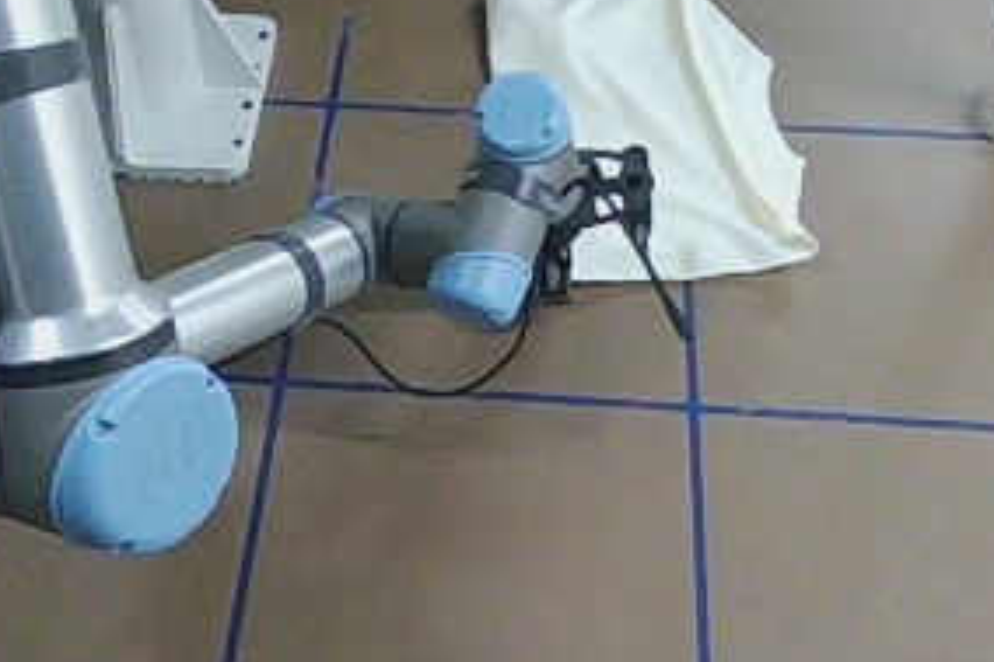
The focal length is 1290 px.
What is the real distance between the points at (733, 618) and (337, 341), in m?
0.466
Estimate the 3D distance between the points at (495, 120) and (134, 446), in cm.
44.6
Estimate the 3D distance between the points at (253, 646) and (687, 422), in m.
0.454
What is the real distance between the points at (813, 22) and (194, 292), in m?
0.981
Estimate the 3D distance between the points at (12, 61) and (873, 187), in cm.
102.5
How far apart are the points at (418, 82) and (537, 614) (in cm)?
69.4
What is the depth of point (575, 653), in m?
1.089
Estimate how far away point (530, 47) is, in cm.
149.9
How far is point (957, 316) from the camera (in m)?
1.304
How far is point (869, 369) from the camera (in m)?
1.262
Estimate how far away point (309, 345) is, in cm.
127.5
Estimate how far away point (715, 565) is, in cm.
113.5
